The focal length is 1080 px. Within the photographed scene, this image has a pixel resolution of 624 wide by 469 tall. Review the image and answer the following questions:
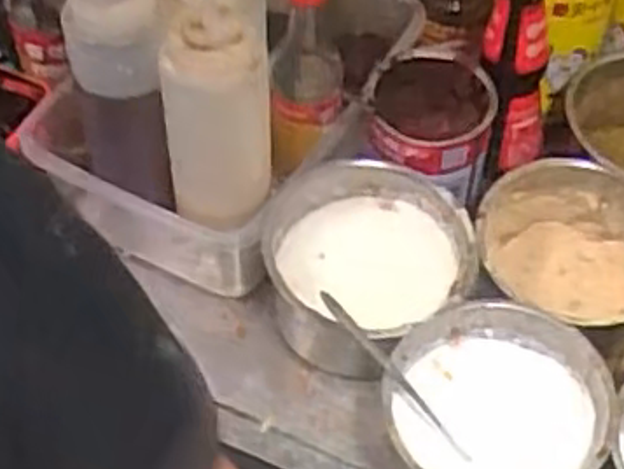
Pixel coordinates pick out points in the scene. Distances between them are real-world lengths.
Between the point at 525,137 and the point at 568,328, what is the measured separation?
0.22 m

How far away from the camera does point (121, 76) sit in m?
0.76

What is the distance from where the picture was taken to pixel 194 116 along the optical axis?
0.74 m

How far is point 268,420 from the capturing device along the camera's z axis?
80.5 centimetres

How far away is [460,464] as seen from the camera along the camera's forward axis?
0.75 m

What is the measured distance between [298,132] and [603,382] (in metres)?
0.31

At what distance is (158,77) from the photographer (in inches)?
29.43

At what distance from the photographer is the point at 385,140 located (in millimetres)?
852

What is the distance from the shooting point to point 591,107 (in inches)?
37.42

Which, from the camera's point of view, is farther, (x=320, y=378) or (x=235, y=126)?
(x=320, y=378)

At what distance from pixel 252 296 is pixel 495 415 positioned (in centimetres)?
21.7

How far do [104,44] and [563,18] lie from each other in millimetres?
381

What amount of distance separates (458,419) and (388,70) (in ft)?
1.00

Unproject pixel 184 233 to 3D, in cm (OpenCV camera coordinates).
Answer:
(-9.7, 0.0, 83.7)

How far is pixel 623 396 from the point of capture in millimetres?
723

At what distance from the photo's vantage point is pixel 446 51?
0.90 metres

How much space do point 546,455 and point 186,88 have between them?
359 mm

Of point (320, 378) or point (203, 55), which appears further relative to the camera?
point (320, 378)

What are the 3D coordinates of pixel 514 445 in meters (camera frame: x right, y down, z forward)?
(0.147, 0.153, 0.764)

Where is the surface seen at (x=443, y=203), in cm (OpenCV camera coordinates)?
(10.1, -2.4, 83.0)
